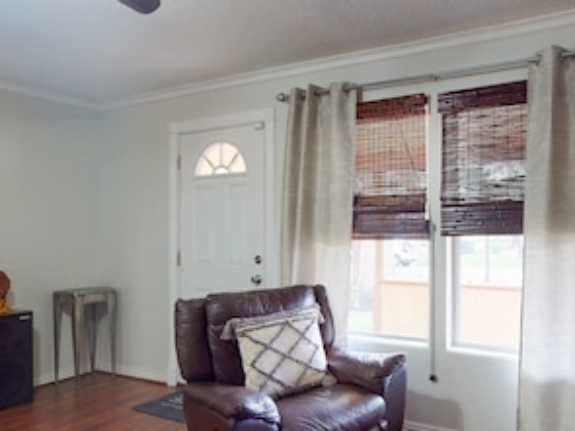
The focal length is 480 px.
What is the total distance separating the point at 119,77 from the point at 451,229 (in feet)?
8.88

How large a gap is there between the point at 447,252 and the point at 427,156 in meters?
0.59

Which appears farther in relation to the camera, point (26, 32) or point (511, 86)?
point (26, 32)

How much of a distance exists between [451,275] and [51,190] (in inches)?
133

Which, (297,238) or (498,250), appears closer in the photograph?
(498,250)

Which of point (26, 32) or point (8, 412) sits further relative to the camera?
point (8, 412)

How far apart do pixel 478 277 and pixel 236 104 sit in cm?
221

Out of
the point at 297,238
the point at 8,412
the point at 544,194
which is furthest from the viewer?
the point at 8,412

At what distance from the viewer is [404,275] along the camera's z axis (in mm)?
2942

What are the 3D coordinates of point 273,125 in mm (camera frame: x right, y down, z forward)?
(-48, -638, 3553)

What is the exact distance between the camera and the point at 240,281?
376 centimetres

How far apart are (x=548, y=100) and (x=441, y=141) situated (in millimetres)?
662

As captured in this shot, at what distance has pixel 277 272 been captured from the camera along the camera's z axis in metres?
3.51

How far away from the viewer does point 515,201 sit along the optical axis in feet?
7.82

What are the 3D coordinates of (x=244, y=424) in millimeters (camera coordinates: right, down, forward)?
(-141, 826, 1975)

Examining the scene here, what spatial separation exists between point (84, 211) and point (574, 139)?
400cm

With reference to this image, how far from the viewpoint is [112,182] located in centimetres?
467

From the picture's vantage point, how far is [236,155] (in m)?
3.80

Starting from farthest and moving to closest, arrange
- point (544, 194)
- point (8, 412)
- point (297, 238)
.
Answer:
point (8, 412) > point (297, 238) > point (544, 194)

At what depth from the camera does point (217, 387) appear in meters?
2.29

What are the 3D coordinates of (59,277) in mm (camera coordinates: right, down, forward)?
(-1759, 519, 4520)

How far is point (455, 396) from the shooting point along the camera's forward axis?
8.55 ft

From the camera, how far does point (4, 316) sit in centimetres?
393
